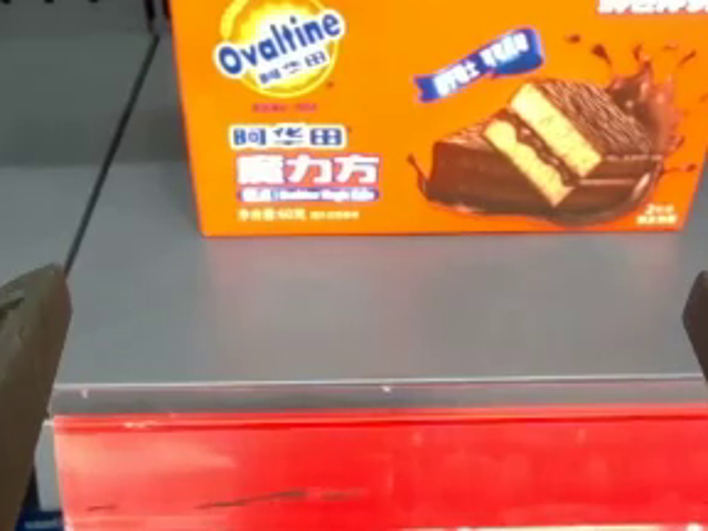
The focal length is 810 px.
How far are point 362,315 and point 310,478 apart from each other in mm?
56

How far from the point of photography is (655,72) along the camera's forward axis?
0.266m

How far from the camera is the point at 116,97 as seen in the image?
404mm

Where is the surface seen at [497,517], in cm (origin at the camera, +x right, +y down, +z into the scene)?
(4.3, 7.7, 24.0)

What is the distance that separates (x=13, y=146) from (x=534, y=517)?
0.274m

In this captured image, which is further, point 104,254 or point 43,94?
point 43,94

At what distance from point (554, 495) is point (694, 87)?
0.140 metres

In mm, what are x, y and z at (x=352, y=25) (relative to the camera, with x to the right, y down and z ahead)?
(-1, -75, 258)

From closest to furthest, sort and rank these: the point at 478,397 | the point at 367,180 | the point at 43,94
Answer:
the point at 478,397, the point at 367,180, the point at 43,94

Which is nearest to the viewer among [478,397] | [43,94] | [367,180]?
[478,397]

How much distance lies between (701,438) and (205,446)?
0.146 metres

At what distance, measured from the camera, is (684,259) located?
29.0 centimetres

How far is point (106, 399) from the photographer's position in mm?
234

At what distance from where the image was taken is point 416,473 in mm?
237

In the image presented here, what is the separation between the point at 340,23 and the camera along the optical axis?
257 millimetres

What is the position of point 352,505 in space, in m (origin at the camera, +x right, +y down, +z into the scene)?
(0.000, 0.073, 0.238)

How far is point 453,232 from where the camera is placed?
30.1cm

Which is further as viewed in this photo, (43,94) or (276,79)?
(43,94)

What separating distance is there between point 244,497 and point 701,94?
0.643 feet

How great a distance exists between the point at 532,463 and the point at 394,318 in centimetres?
6.3

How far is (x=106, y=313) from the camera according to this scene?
263mm

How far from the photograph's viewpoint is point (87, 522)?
0.773 ft
